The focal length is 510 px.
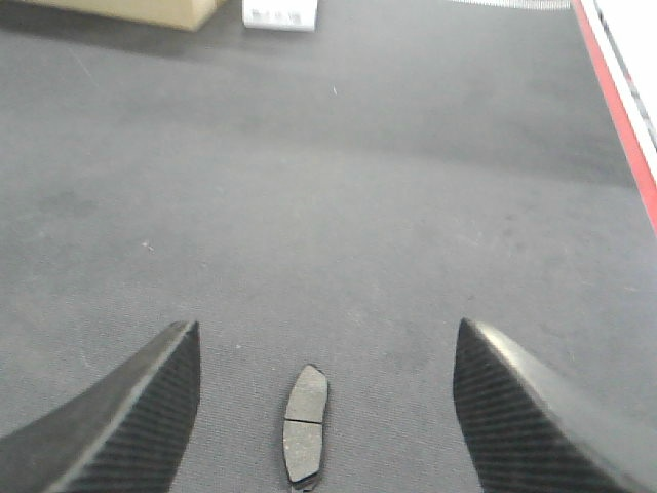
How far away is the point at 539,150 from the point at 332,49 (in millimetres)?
412

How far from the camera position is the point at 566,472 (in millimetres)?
70

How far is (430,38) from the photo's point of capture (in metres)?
0.981

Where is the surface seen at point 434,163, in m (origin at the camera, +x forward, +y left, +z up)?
(0.709, -0.148, 0.093)

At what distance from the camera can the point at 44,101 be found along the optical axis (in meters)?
0.768

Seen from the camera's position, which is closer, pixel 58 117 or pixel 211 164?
pixel 211 164

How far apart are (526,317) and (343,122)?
0.394 meters

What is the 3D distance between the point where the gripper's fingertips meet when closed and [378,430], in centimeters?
34.8

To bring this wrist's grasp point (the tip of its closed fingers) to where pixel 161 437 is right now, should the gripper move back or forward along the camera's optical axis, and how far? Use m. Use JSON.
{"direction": "back", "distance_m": 0.027}

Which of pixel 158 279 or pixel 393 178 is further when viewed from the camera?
pixel 393 178

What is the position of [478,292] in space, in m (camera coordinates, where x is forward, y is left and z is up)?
(0.550, -0.162, -0.067)

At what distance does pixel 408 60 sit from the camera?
915 millimetres

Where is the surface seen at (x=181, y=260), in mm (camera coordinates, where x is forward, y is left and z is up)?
(561, 162, -33)

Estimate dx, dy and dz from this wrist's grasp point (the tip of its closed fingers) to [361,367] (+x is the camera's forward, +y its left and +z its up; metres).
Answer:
(0.357, -0.031, -0.098)

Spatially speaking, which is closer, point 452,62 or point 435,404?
point 435,404

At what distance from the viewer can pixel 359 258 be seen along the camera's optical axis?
57.5 centimetres

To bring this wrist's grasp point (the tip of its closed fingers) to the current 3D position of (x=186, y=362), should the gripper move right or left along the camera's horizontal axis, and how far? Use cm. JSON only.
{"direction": "left", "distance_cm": 3.0}

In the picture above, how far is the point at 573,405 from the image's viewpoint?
8.1cm

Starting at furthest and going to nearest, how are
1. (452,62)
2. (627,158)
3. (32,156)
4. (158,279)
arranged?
(452,62) > (627,158) > (32,156) > (158,279)

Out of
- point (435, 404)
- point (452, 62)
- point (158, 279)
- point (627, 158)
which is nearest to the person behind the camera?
point (435, 404)

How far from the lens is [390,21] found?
102.6 centimetres

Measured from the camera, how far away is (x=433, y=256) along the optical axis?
22.97 inches

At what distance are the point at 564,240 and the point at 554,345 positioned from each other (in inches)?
6.24

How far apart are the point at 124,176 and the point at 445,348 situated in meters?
0.447

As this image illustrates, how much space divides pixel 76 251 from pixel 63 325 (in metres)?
0.098

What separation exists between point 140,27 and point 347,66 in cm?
39.8

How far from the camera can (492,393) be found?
97 millimetres
